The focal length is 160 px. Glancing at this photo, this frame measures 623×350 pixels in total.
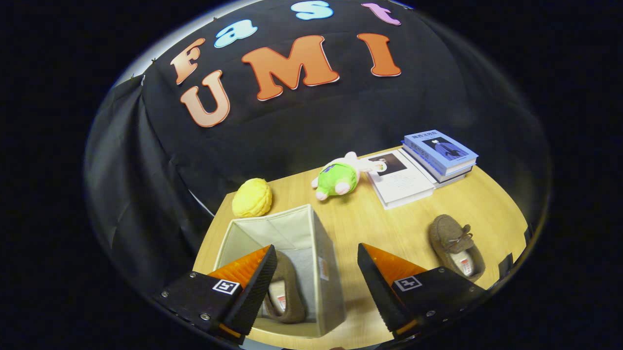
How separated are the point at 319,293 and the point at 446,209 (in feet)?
1.320

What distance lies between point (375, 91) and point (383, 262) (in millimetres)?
742

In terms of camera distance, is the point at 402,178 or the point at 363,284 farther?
the point at 402,178

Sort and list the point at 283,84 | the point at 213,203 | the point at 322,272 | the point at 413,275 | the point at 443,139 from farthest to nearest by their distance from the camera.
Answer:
the point at 213,203 → the point at 283,84 → the point at 443,139 → the point at 322,272 → the point at 413,275

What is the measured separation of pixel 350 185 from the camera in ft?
1.391

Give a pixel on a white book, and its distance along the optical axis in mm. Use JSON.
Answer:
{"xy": [400, 179], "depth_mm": 437}

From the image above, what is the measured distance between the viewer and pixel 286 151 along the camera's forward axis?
0.761 meters

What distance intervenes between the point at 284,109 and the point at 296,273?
2.249ft

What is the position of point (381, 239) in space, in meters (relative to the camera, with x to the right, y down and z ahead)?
(0.163, 0.174, 0.325)

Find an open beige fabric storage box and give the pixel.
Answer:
(325, 265)

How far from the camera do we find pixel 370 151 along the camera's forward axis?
0.762m

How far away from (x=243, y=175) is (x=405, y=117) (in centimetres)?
92.4

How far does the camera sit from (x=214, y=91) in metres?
0.561

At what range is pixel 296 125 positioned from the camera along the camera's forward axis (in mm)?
689

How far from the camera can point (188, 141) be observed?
27.63 inches

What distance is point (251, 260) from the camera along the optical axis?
0.107 m

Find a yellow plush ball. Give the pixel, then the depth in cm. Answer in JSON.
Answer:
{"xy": [251, 197], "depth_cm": 51.6}

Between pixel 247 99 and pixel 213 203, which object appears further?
pixel 213 203

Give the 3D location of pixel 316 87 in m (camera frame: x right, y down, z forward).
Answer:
(0.018, -0.426, 0.586)

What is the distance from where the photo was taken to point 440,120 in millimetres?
630
